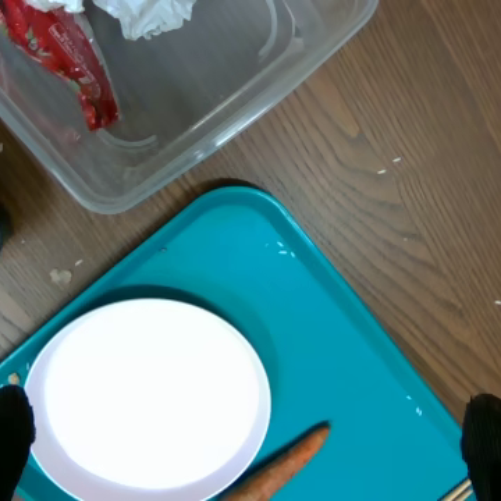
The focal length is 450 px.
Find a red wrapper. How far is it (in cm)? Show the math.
Position in the image: (60, 56)
Edges: (43, 65), (83, 30)
Apparent size = √((83 − 43)² + (65 − 30)²) = 53 px
True size ≈ 3.2 cm
Depth = focal length × true size ÷ apparent size = 450 × 3.2 ÷ 53 = 27.2 cm
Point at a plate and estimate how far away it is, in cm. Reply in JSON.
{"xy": [148, 397], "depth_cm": 35.6}
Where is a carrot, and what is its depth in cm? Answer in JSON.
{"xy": [284, 464], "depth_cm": 38.2}
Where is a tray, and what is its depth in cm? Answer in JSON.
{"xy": [359, 334], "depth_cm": 37.9}
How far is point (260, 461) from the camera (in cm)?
39.4
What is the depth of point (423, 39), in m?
0.333
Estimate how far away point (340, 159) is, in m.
0.345
